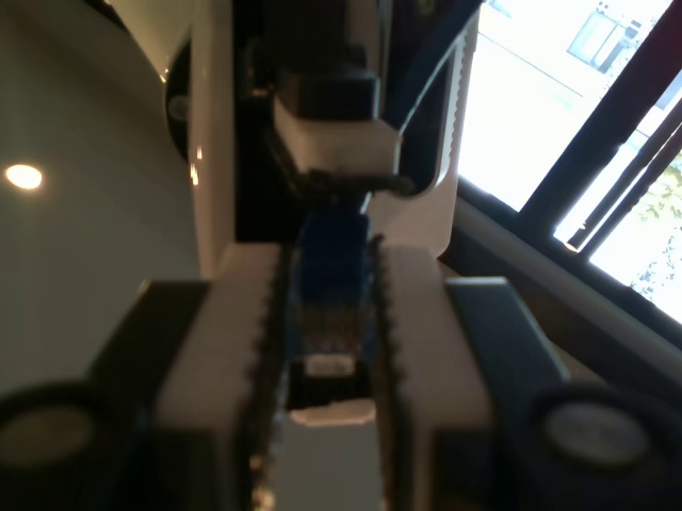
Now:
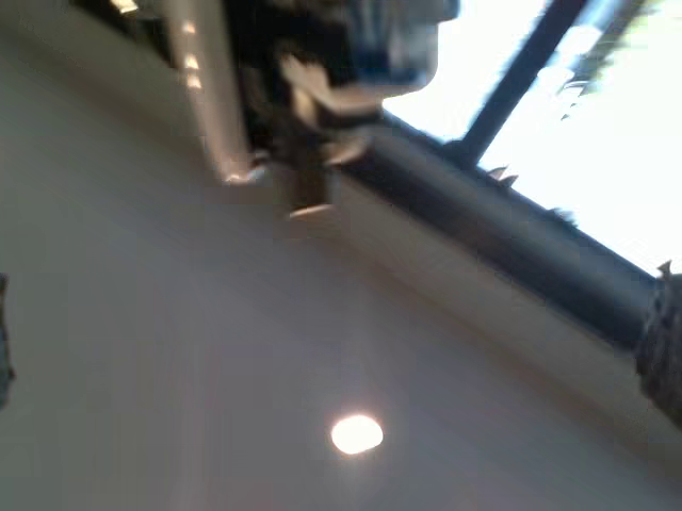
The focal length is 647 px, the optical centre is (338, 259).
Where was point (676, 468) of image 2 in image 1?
out of view
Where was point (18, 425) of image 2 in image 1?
hidden
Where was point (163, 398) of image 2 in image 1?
hidden
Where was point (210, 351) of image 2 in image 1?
hidden
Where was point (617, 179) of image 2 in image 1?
out of view
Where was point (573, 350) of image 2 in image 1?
hidden
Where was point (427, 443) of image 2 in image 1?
out of view
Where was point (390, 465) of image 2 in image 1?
out of view
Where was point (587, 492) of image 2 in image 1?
out of view
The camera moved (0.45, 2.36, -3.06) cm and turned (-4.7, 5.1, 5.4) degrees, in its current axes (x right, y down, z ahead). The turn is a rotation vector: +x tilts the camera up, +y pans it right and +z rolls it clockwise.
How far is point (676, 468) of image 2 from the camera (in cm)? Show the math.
In image 1: out of view, so can't triangulate
Estimated depth ≈ 171.6 cm
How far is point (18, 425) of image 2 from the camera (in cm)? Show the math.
In image 1: hidden, so can't triangulate
Estimated depth ≈ 122.0 cm
